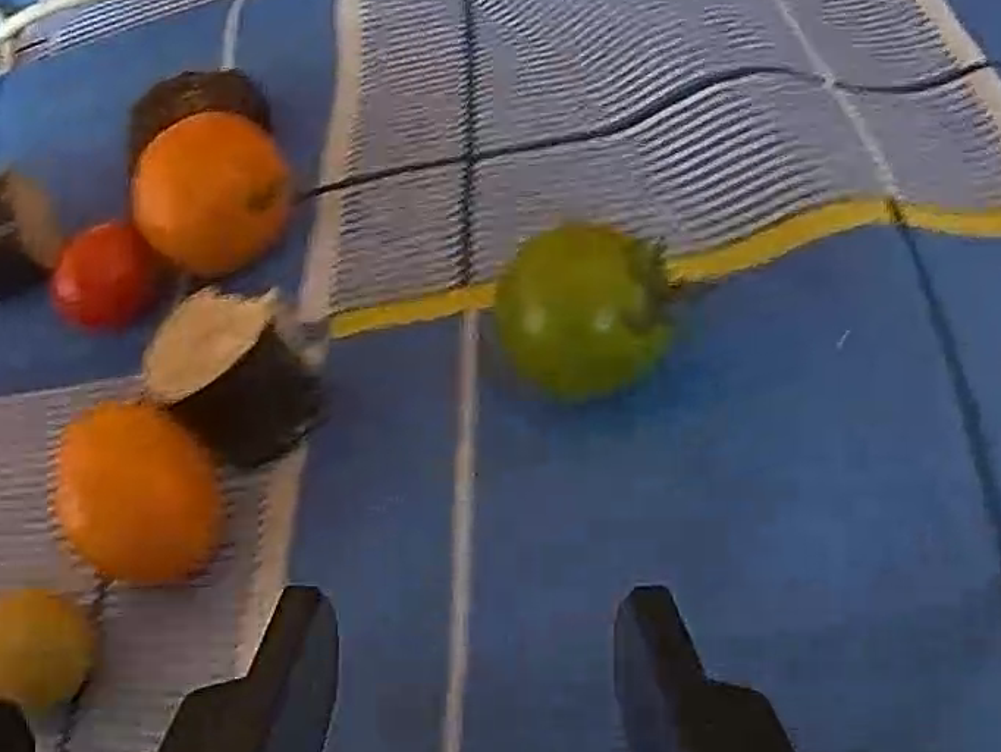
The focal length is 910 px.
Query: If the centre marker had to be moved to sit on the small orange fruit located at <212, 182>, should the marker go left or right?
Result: left
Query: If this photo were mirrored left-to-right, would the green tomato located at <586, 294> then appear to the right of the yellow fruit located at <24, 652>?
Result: no
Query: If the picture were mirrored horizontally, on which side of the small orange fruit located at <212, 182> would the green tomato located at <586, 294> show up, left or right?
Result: left
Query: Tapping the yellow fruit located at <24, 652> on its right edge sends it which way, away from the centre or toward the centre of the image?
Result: away from the centre
